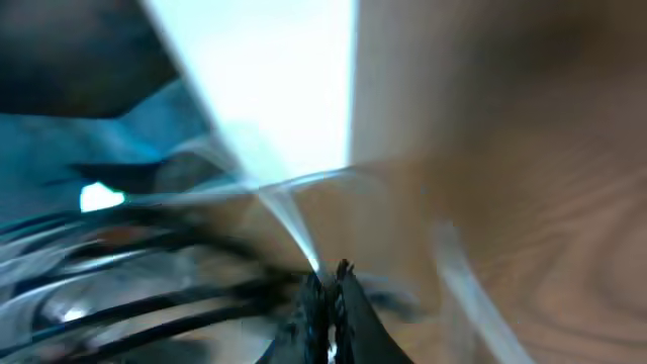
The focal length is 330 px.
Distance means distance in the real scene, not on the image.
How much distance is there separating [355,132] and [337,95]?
0.106 metres

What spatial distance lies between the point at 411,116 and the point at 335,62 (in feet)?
1.054

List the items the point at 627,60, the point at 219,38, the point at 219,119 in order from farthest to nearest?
the point at 219,119 → the point at 219,38 → the point at 627,60

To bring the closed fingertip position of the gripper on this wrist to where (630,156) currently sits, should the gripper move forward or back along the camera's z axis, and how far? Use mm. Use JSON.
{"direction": "forward", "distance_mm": 86}

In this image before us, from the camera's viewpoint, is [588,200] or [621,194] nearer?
[621,194]

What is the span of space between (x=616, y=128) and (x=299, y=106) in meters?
0.697

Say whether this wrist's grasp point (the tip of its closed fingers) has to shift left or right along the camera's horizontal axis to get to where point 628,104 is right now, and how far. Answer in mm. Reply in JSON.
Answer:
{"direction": "right", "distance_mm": 167}

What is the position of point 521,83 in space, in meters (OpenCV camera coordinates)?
(0.153, -0.074, 0.248)

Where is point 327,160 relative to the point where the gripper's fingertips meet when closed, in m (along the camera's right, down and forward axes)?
(0.021, -0.099, 0.951)

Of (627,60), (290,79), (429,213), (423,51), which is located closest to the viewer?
(627,60)

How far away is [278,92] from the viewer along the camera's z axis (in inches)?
30.42

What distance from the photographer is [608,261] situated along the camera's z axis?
0.681 ft

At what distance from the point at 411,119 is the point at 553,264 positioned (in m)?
0.267

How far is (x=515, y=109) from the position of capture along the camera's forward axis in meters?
0.260

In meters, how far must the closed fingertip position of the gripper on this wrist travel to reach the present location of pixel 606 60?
0.209

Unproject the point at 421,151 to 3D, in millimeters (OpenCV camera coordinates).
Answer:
(142, -41, 462)

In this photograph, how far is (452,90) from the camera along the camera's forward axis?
0.347 metres

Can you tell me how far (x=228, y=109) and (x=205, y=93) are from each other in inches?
2.77

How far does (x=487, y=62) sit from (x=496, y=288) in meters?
0.229

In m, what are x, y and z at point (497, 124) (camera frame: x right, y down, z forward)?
(0.155, -0.049, 0.285)

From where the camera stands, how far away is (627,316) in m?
0.203

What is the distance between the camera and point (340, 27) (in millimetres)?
649

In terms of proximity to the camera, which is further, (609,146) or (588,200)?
(588,200)

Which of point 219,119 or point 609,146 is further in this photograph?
point 219,119

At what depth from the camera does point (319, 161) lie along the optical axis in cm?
104.5

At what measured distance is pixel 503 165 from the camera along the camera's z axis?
289 mm

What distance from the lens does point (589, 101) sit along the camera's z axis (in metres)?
0.196
